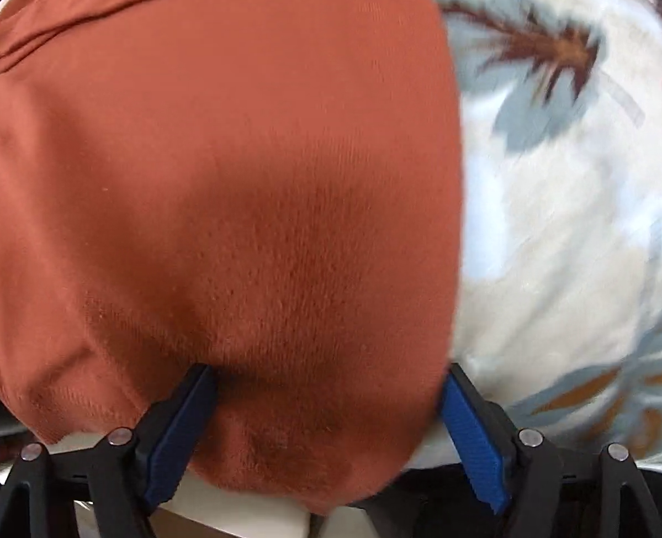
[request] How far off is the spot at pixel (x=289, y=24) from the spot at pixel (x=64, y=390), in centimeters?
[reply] Approx. 18.2 cm.
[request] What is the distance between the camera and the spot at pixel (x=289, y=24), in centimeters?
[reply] Approx. 11.8 cm.
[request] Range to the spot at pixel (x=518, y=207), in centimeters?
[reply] Approx. 9.9 cm.
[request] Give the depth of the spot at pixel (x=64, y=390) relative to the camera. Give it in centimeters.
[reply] Approx. 10.2 cm.
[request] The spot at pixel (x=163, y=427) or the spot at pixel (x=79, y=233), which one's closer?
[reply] The spot at pixel (x=163, y=427).
